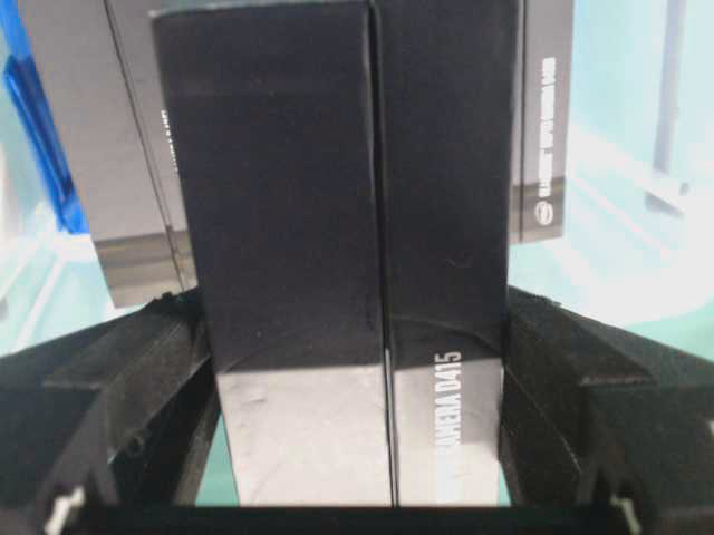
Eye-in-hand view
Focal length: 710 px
> The box @ (335,224) farther than the spot at pixel (73,431) by?
2.5 centimeters.
> If you measured from the camera, would the spot at pixel (542,91) or the spot at pixel (673,352) be closer?
The spot at pixel (673,352).
> The spot at pixel (673,352) is how far from the box @ (335,224)?
5.5 centimeters.
> What's the length of the vector from the spot at pixel (446,349) to the spot at pixel (542,91)?
20.0 centimeters.
> Is the spot at pixel (241,338) farther from the camera than the spot at pixel (581,103)?
No.
> At what distance from the camera does the spot at pixel (446,349) appear?
12.7 centimeters.
> What distance separates the spot at pixel (131,349) from the camera?
11.1 centimeters.
